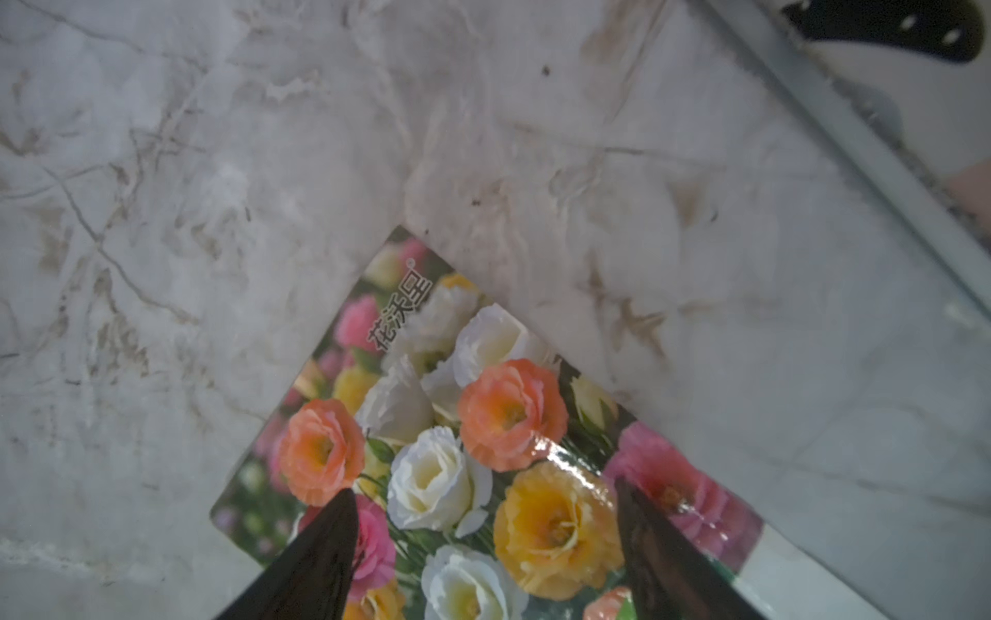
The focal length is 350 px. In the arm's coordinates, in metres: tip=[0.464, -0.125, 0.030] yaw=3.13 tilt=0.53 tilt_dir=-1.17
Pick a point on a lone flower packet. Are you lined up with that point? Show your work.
Lone flower packet: at (483, 430)
Spot straight below the gripper: (497, 490)
Offset right in the picture: about -0.004 m
Offset up in the picture: about 0.017 m
Picture right, in the arm's axes = (cos(yaw), sin(yaw)) = (cos(3.13), sin(3.13)) = (-1.000, 0.012)
Picture up, in the arm's axes = (-sin(yaw), cos(yaw)) = (-0.012, -1.000)
Move = offset right * picture right + offset up * picture up = -0.004 * (-1.000, 0.012) + 0.017 * (-0.012, -1.000) = (0.004, -0.017) m
Goal = tip + move = (0.464, -0.125) + (0.004, -0.017) = (0.468, -0.142) m
Distance to move = sqrt(0.004^2 + (-0.017)^2) = 0.017 m
Lined up (within 0.02 m)? 0.017 < 0.02, so yes
